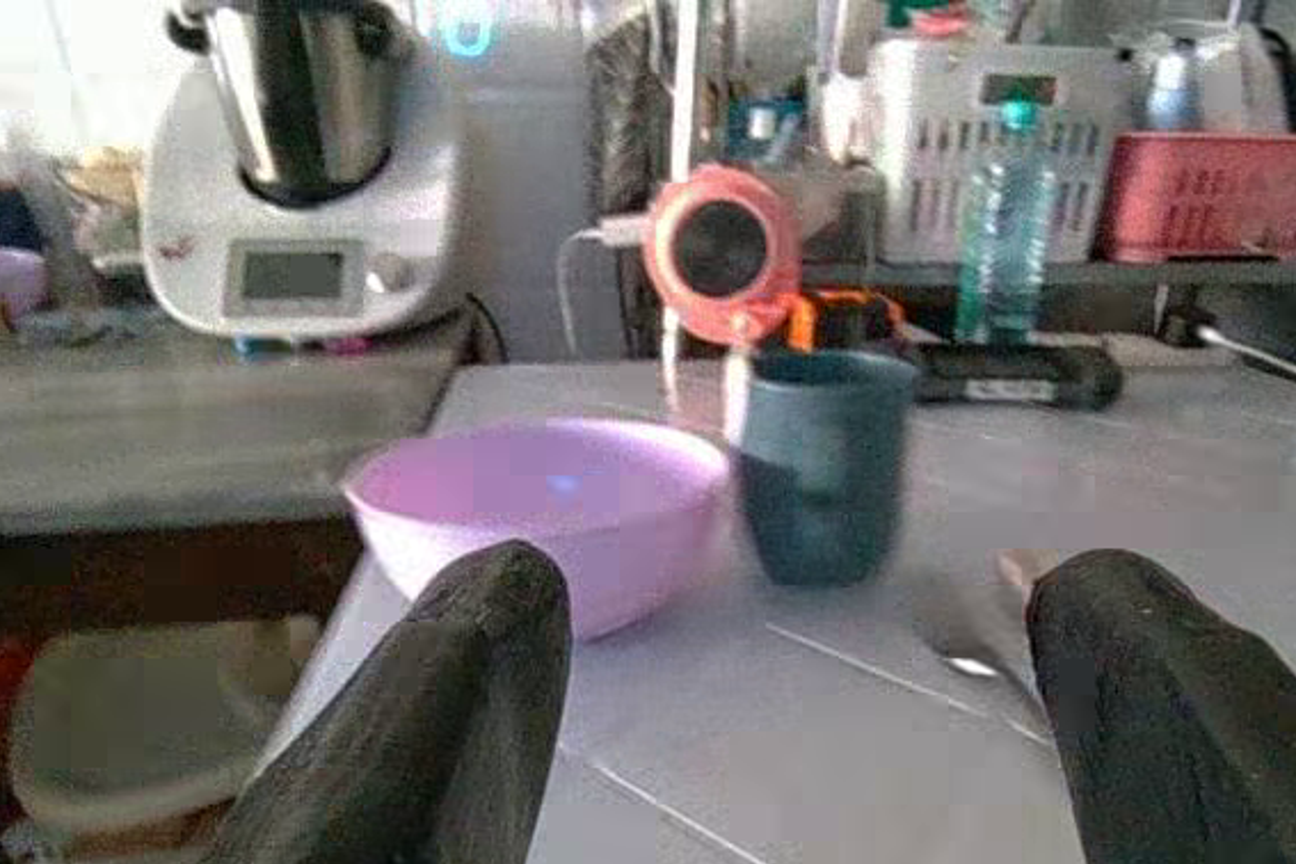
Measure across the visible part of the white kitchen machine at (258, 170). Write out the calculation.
True span ~ 28.8 cm
Edge pixels: (147, 170), (465, 170)
Span in pixels = 465 - 147 = 318 px
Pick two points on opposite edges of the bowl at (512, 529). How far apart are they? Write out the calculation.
True span ~ 12.5 cm
Edge pixels: (362, 529), (716, 529)
Span in pixels = 716 - 362 = 354 px
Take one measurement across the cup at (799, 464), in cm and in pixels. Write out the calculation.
True span ~ 6.4 cm
Edge pixels: (742, 458), (900, 477)
Span in pixels = sqrt((900 - 742)**2 + (477 - 458)**2) = 159 px
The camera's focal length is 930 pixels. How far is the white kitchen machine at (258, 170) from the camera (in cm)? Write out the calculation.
Distance from the camera = focal length * true span / span in pixels = 930 * 28.8 / 318 = 84.2 cm
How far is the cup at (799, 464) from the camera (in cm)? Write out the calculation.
Distance from the camera = focal length * true span / span in pixels = 930 * 6.4 / 159 = 37.4 cm
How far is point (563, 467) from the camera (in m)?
0.413
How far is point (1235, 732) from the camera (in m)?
0.066
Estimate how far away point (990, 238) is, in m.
0.810
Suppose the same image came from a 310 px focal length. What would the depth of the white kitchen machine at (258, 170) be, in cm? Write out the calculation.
Distance from the camera = focal length * true span / span in pixels = 310 * 28.8 / 318 = 28.1 cm
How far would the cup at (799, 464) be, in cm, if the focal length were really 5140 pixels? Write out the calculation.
Distance from the camera = focal length * true span / span in pixels = 5140 * 6.4 / 159 = 206.9 cm
